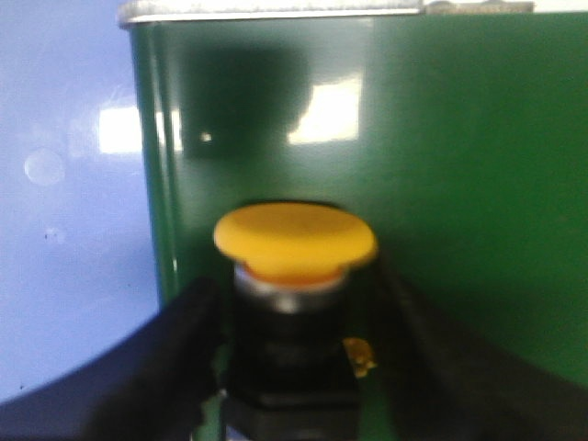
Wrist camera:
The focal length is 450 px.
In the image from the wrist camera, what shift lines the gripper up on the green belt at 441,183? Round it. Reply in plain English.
That's 0.04 m to the right and 0.03 m up.
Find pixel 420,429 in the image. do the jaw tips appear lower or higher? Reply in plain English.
In the image, the jaw tips appear higher than pixel 420,429.
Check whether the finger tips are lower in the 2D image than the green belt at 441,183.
Yes.
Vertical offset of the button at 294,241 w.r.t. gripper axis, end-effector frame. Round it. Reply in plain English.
0.03 m up in the wrist view.
